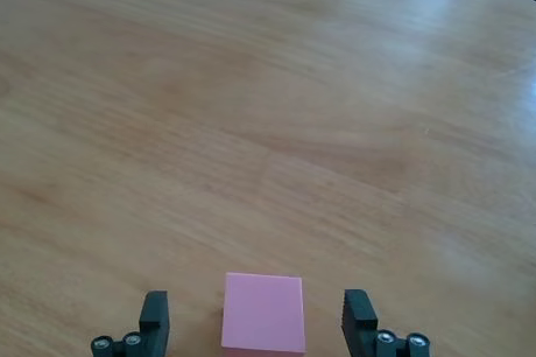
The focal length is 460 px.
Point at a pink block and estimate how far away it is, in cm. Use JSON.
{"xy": [262, 343], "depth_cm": 16.2}
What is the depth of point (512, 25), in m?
0.37
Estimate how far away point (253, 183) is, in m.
0.25
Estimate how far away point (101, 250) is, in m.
0.22
